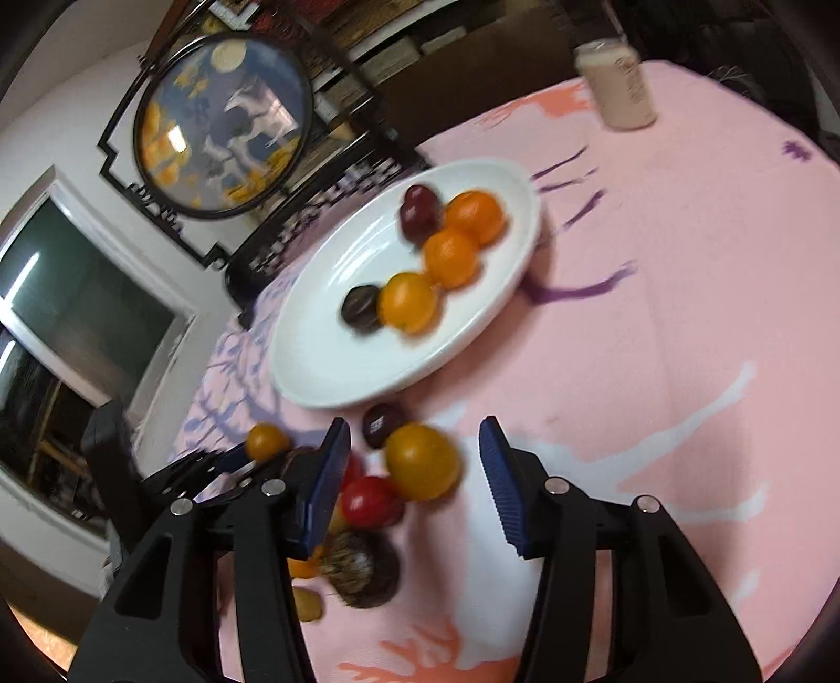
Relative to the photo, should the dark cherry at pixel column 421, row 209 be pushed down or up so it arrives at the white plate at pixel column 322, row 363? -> down
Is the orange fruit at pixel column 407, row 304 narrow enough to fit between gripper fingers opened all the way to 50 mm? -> yep
